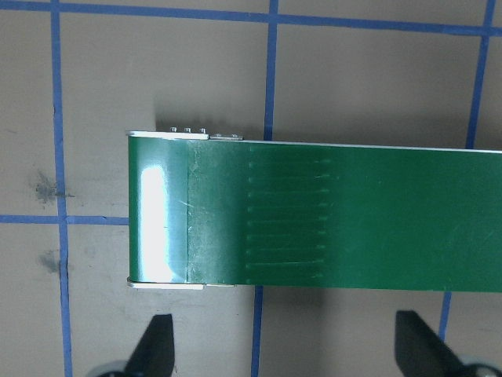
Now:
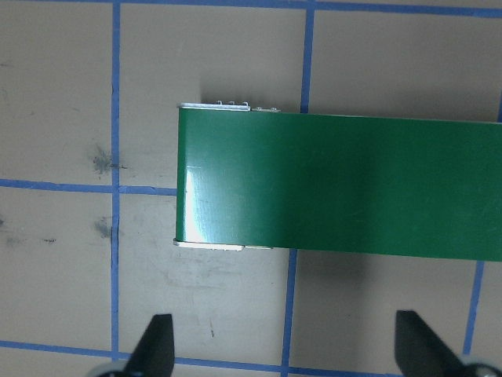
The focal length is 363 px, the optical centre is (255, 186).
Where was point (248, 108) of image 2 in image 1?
[205, 136]
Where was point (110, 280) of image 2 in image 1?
[60, 317]
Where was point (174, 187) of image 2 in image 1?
[128, 217]
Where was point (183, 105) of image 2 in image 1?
[133, 133]
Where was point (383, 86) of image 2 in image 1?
[350, 106]
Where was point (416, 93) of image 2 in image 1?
[384, 113]
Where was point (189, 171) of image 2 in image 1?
[142, 205]
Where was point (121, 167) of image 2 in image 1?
[67, 196]
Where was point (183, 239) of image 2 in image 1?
[139, 279]
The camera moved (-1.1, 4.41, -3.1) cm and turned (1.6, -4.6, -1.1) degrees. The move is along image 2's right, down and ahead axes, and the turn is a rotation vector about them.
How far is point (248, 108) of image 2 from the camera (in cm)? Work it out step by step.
Same point in image 1: (205, 136)
Lens distortion: small
Corrected for the turn = (205, 136) rotated by (-1.6, 4.6, 1.1) degrees = (235, 146)
Disparity in y = 146 - 108 = 38 px
Pixels from centre = 146 - 186 = -40 px
Depth = (focal length × move down - pixels from centre × move ahead) / disparity = (363 × 4.41 - (-40) × (-3.1)) / 38 = (1600.83 - 124) / 38 = 1476.83 / 38 = 38.9 cm
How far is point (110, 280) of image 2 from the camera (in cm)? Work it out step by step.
Same point in image 1: (60, 317)
Lens distortion: small
Corrected for the turn = (60, 317) rotated by (-1.6, 4.6, 1.1) degrees = (92, 320)
Disparity in y = 320 - 280 = 40 px
Pixels from centre = 320 - 186 = 134 px
Depth = (focal length × move down - pixels from centre × move ahead) / disparity = (363 × 4.41 - 134 × (-3.1)) / 40 = (1600.83 - (-415.4)) / 40 = 2016.23 / 40 = 50.4 cm
